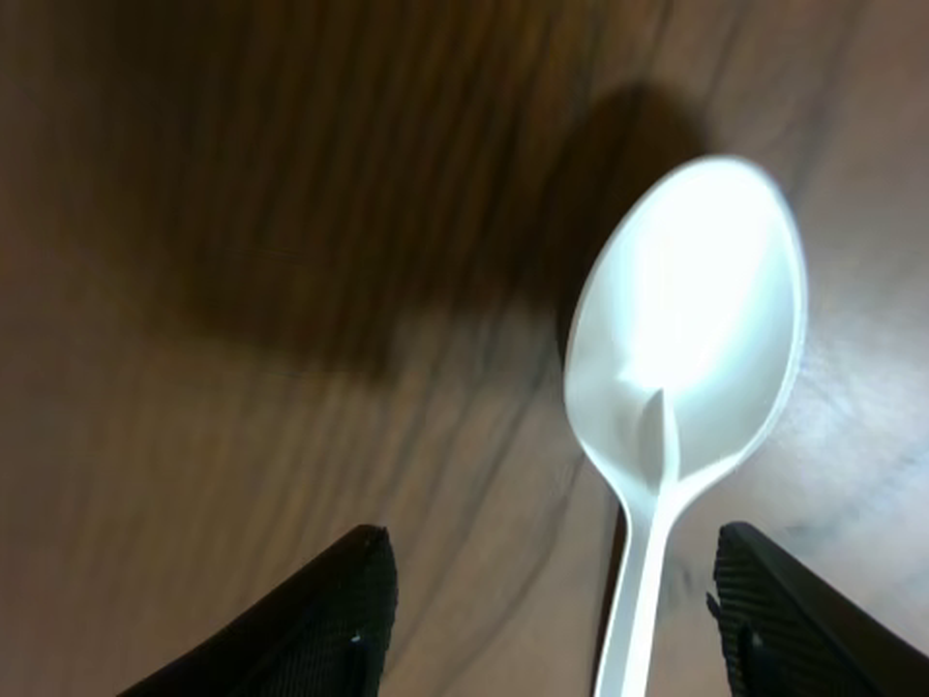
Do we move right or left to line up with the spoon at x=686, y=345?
right
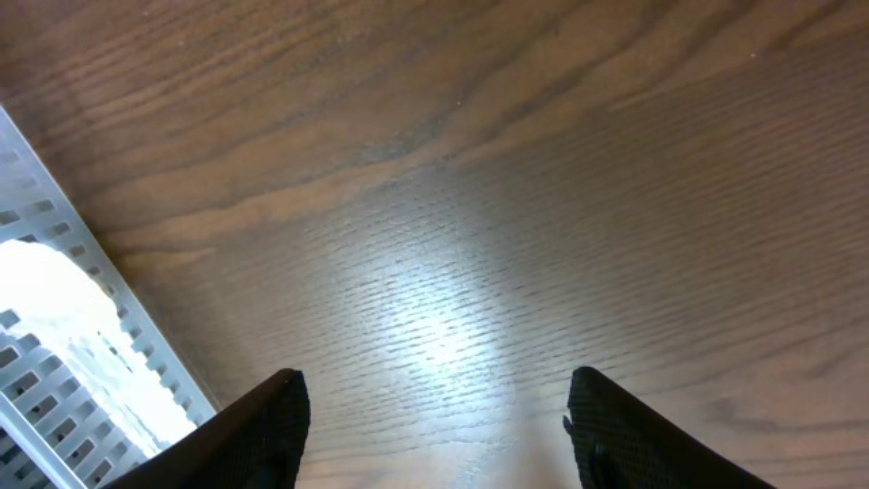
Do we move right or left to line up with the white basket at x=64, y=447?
left
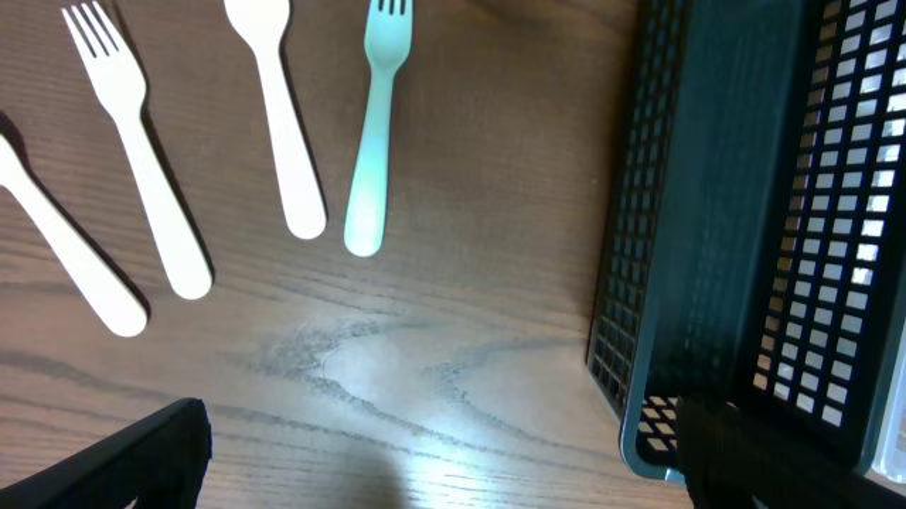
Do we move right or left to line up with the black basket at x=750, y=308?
right
